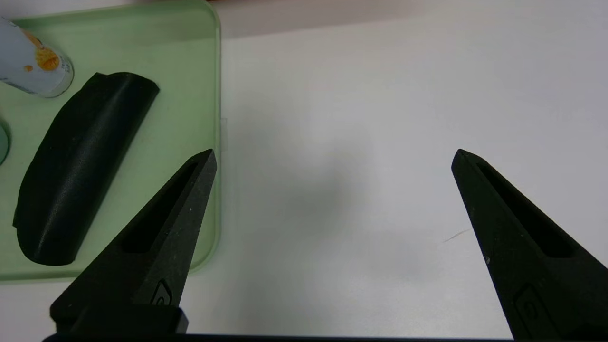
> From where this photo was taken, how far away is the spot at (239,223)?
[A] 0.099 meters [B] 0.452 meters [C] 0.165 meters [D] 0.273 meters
[D]
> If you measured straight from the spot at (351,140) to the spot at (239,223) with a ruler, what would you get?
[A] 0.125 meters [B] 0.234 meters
[A]
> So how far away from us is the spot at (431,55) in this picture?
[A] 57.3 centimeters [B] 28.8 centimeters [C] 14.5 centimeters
[B]
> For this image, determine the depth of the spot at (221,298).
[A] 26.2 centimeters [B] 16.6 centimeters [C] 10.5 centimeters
[A]
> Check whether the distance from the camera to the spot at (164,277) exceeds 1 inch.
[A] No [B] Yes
[B]
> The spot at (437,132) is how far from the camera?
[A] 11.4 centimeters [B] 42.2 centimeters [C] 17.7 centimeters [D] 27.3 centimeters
[D]
